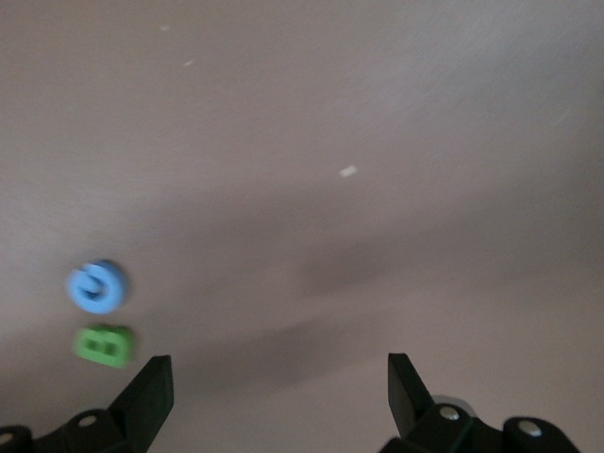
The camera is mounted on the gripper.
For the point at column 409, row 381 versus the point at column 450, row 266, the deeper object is the point at column 450, row 266.
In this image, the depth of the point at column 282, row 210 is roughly 0.218 m.
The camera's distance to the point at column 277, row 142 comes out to 0.210 m.
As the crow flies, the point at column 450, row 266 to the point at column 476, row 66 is 0.114 m.
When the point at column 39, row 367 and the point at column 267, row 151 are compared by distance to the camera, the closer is the point at column 267, row 151.
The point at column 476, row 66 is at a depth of 0.197 m.
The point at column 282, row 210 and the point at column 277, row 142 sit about 0.040 m from each other.
